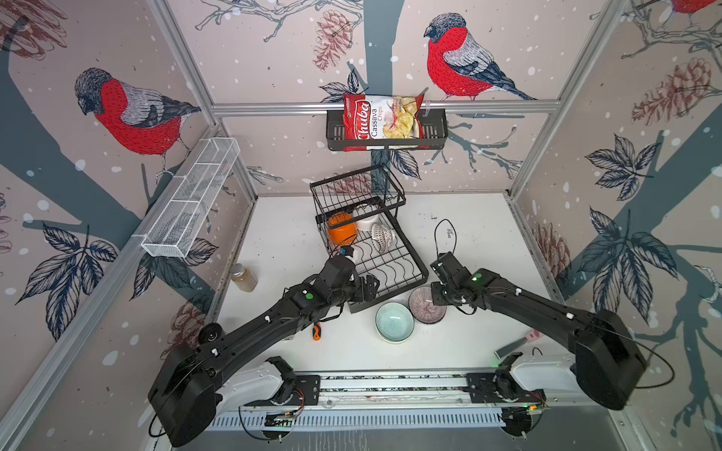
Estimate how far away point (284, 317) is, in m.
0.524
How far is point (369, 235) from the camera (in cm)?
106.0
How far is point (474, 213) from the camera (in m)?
1.167
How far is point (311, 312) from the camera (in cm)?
55.2
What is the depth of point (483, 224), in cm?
112.5
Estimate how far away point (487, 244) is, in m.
1.064
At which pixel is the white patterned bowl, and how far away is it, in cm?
(380, 236), 104.6 cm
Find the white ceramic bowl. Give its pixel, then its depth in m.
(367, 223), 1.047 m
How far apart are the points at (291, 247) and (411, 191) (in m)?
0.591
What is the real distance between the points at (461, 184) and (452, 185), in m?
0.040
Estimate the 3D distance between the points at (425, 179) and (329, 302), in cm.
79.8
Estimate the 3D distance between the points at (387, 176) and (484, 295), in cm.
52.3
